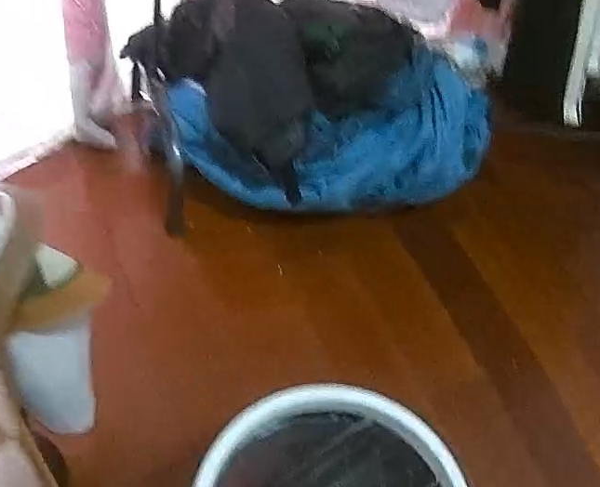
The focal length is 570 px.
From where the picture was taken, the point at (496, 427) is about 83.1 centimetres away.
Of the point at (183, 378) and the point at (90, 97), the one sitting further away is the point at (90, 97).
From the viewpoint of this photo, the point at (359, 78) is 87.5 centimetres away.
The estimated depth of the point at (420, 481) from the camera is 49.4 centimetres.
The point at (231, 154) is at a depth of 89.4 centimetres.
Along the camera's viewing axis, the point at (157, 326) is 82.5 centimetres out.
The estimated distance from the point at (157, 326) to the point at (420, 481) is 47.8 centimetres.
